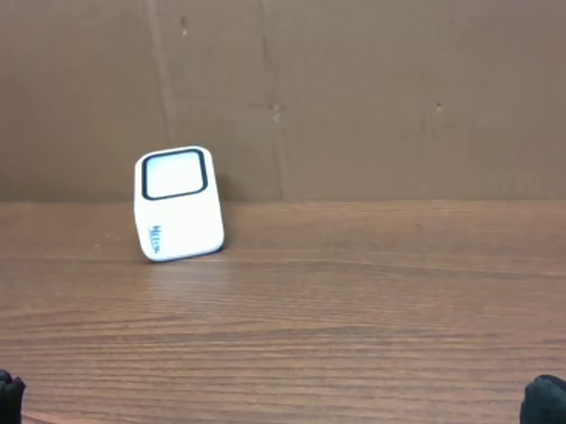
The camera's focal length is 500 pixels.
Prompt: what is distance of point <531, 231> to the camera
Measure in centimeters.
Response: 51.5

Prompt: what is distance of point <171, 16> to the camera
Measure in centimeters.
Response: 59.4

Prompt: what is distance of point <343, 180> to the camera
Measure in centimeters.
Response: 63.0

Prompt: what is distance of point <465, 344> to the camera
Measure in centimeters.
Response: 37.1

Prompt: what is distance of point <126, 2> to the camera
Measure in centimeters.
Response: 60.1

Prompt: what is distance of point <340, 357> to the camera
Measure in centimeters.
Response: 37.3

